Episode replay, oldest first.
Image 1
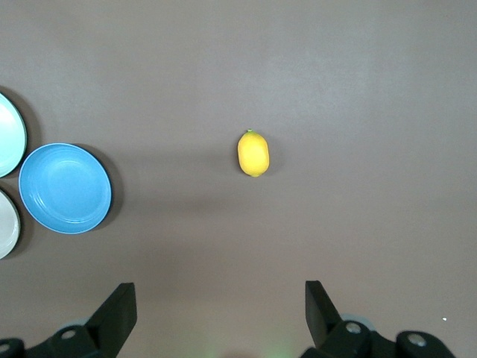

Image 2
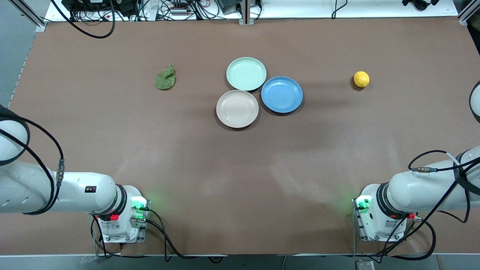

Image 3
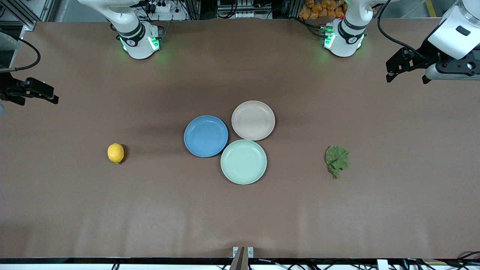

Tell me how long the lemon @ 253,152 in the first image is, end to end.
3.6 inches
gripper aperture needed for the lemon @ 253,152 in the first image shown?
2.3 inches
